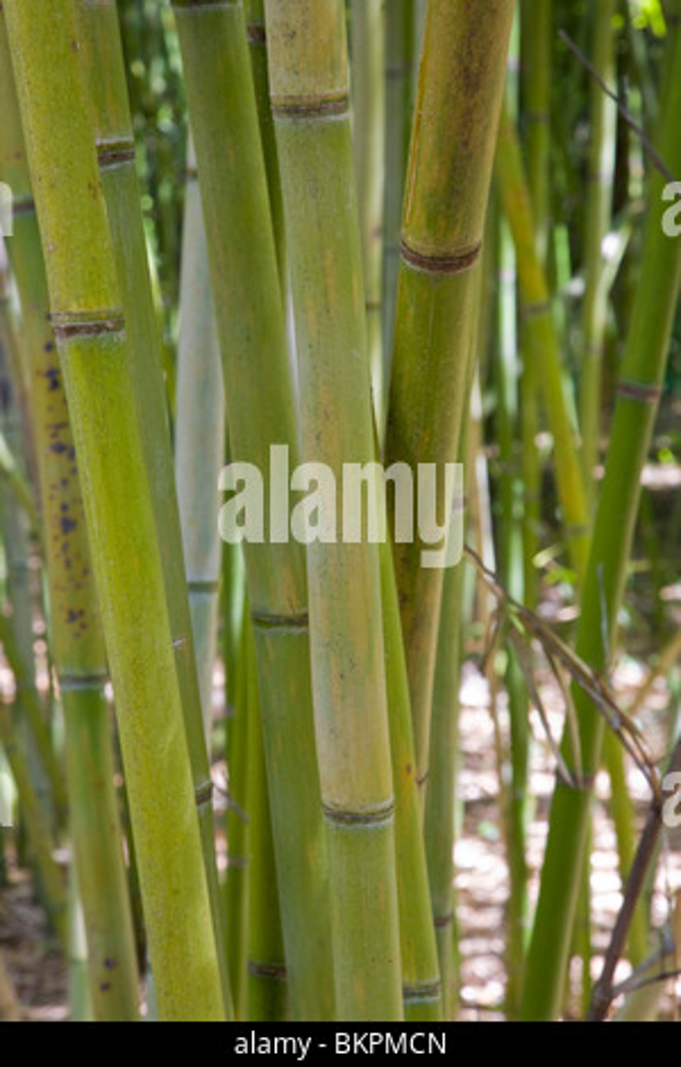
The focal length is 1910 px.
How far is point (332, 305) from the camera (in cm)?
138.6
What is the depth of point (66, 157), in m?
1.350
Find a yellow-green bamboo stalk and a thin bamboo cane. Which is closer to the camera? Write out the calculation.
Yellow-green bamboo stalk: at (198, 437), depth ≈ 181.8 cm
Thin bamboo cane: at (148, 382), depth ≈ 154.8 cm
Compare the depths: 154.8 < 181.8
Closer: thin bamboo cane
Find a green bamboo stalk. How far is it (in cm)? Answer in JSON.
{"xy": [516, 593], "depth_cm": 310.1}
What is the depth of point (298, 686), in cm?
159.8
